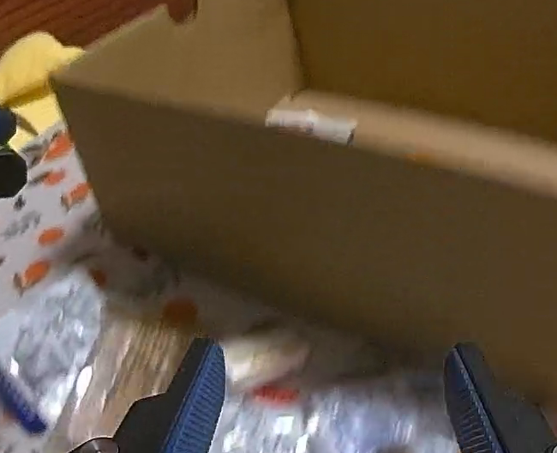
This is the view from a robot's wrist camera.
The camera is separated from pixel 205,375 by 9.9 cm.
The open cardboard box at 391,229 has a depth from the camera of 18.8 cm.
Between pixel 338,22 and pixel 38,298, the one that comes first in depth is pixel 38,298.
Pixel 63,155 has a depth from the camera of 42.6 cm.
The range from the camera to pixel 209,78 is 35.7 cm.
